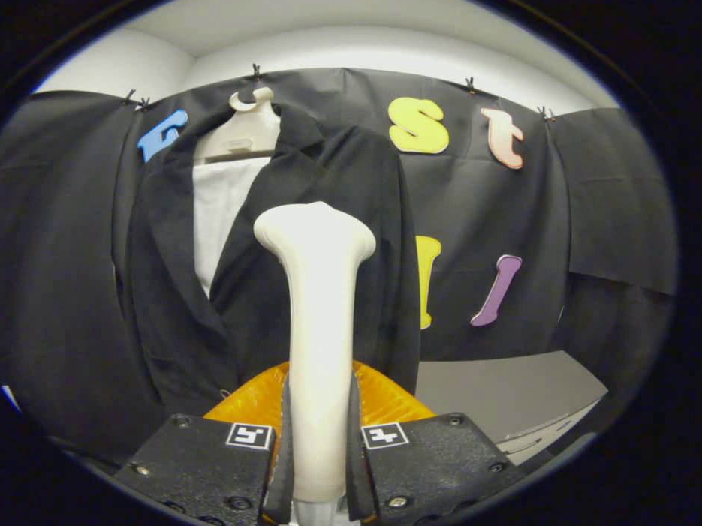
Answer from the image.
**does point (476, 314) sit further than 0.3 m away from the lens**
Yes.

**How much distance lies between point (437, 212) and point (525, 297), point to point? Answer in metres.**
0.504 m.

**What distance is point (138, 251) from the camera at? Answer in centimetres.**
22.6 cm.

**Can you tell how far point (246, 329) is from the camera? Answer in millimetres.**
240 mm.

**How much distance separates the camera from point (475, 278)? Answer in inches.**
26.2 in.

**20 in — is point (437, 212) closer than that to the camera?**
No.

